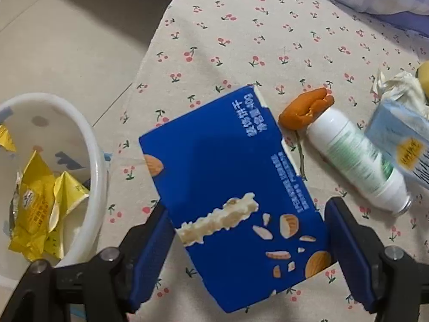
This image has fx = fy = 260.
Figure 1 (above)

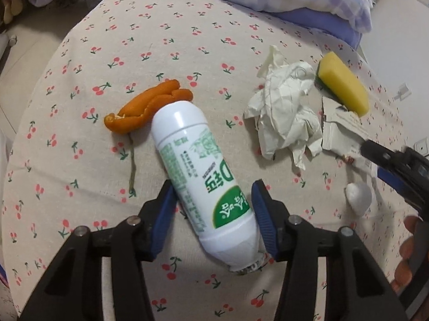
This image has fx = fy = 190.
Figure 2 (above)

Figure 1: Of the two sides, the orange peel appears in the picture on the right.
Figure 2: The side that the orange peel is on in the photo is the left.
